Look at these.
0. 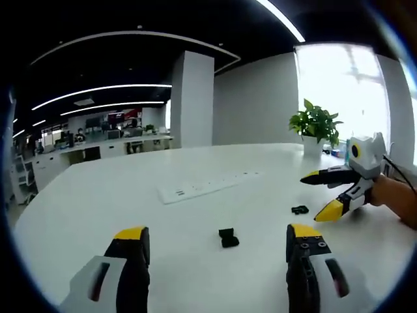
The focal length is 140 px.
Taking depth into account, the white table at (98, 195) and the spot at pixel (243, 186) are 34.3 cm apart.
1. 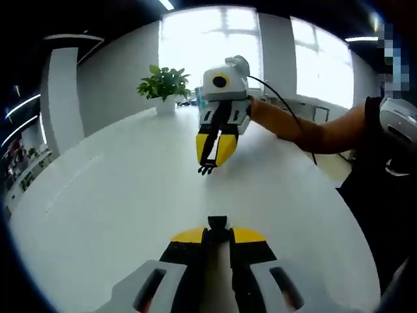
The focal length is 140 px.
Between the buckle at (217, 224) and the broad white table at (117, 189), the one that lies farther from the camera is the broad white table.
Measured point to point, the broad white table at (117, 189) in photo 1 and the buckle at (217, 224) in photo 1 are 18.2 cm apart.
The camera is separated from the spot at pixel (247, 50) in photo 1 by 168.3 cm.
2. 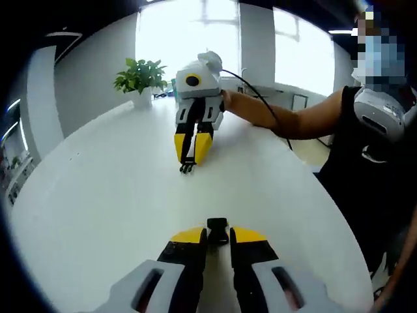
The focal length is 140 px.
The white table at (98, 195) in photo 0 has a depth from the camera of 22.0 cm.
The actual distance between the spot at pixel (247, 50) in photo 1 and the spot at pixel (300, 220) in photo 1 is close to 257.7 cm.
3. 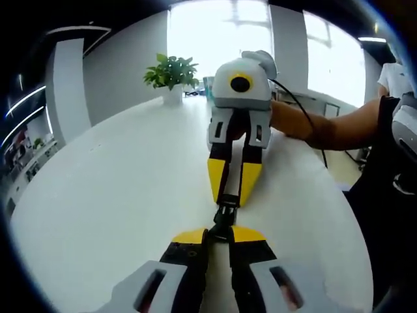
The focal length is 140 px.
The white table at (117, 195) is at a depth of 16.7 cm.
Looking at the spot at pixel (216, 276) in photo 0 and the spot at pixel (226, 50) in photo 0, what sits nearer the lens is the spot at pixel (216, 276) in photo 0.
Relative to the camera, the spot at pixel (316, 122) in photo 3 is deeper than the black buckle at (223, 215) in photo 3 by 12.9 cm.
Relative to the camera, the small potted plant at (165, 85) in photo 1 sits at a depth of 71.3 cm.
